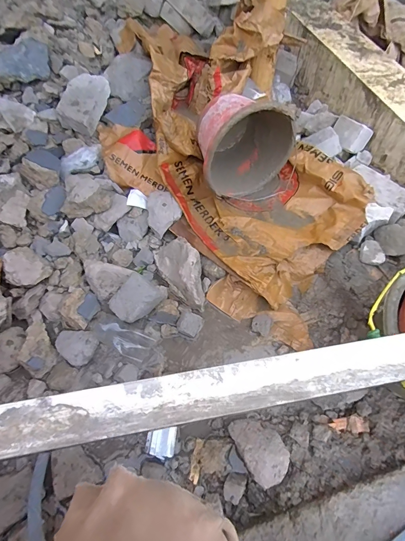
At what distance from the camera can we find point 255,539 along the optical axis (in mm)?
493

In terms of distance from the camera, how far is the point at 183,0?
1.082 meters

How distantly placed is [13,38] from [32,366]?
0.914 meters

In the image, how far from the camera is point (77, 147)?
89.8 cm

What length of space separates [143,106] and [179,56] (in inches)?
9.17

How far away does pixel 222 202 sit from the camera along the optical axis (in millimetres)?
835

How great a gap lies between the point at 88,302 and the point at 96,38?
92.8cm

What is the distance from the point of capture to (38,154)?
0.891 meters

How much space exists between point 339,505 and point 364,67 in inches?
44.76

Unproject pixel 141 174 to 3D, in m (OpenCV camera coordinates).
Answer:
(-0.173, -0.270, 0.887)

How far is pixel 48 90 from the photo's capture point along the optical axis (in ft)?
3.196

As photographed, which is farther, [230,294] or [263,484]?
[230,294]

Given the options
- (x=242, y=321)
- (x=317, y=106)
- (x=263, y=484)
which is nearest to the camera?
(x=263, y=484)

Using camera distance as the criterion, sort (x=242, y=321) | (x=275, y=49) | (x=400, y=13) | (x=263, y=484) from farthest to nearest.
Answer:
(x=400, y=13), (x=275, y=49), (x=242, y=321), (x=263, y=484)

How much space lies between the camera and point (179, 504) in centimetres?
22.1

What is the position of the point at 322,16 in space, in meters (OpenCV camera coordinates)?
(0.438, -0.922, 1.144)

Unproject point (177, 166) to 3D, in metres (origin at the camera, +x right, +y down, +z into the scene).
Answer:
(-0.069, -0.288, 0.876)

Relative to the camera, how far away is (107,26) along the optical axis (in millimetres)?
1099

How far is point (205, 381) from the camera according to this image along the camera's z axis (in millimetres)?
341

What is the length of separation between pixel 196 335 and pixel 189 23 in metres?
1.097

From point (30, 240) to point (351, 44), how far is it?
3.859 feet

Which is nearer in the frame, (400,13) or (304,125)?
(304,125)

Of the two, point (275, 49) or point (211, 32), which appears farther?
point (211, 32)
